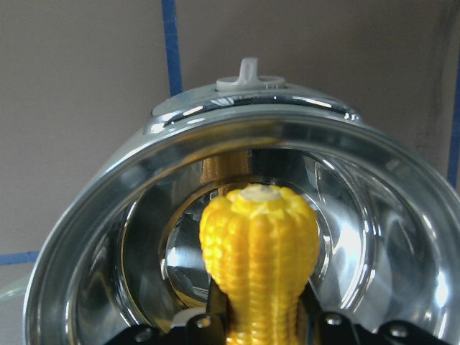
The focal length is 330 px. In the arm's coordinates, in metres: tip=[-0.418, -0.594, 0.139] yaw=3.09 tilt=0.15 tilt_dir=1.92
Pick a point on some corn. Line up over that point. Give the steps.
Corn: at (259, 238)
Spot straight below the gripper: (257, 293)
Error right in the image ~ -0.002 m
Error up in the image ~ 0.039 m
Image right, in the arm's axes = (cos(yaw), sin(yaw)) = (cos(3.09), sin(3.09)) = (-0.999, 0.052)
Image up, in the arm's axes = (-sin(yaw), cos(yaw)) = (-0.052, -0.999)
Move = error right * image right + error up * image up = -0.002 * (-0.999, 0.052) + 0.039 * (-0.052, -0.999) = (0.000, -0.039) m
Target = tip + move = (-0.418, -0.594) + (0.000, -0.039) = (-0.418, -0.633) m
Length of the move = sqrt(0.000**2 + (-0.039)**2) = 0.039 m
Lined up already (within 0.02 m)? 0.039 >= 0.02, so no
